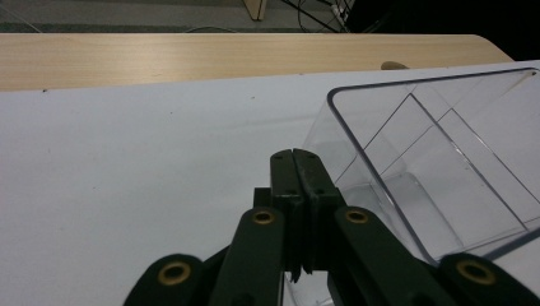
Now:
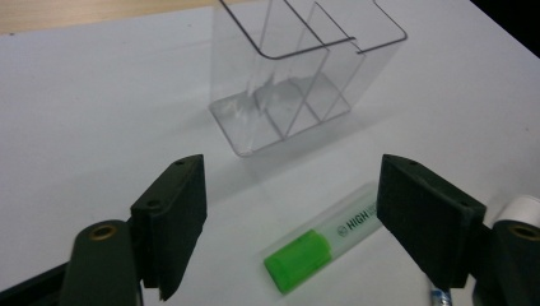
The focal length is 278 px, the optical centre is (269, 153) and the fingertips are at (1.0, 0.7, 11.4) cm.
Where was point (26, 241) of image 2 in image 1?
out of view
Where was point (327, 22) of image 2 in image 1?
[461, 125]
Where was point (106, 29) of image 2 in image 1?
[153, 94]
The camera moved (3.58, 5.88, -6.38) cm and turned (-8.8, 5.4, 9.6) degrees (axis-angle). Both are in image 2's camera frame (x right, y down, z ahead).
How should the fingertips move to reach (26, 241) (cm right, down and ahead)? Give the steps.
In image 1: out of view, so can't triangulate
Depth ≈ 16.1 cm
Right of the camera ≈ -14.3 cm
Down from the camera ≈ 5.2 cm
Offset = (right, down, depth) − fingertips = (-14.3, 5.2, 16.1) − (1.0, 0.7, 11.4) = (-15.3, 4.5, 4.7) cm
If I closed now, would that point be between the fingertips? no
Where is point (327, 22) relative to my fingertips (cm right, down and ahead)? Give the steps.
In image 1: (461, 125)
Lens distortion: small
Corrected for the turn = (461, 125) rotated by (8.8, -5.4, -9.6) degrees = (420, 55)
Parallax in x = 420 − 327 = 93 px
Pixels from centre = 420 − 269 = 151 px
Depth = (focal length × move right − pixels from centre × move ahead) ÷ parallax = (278 × 3.58 − 151 × (-6.38)) ÷ 93 = (995.24 − (-963.38)) ÷ 93 = 1958.62 ÷ 93 = 21.1 cm
Right of the camera = (x − centre x) × depth ÷ focal length = (327 − 269) × 21.1 ÷ 278 = 4.4 cm
Down from the camera = (y − centre y) × depth ÷ focal length = (22 − 153) × 21.1 ÷ 278 = -9.9 cm
Offset = (right, down, depth) − fingertips = (4.4, -9.9, 21.1) − (1.0, 0.7, 11.4) = (3.4, -10.6, 9.7) cm
If I closed now, would that point be between the fingertips? no
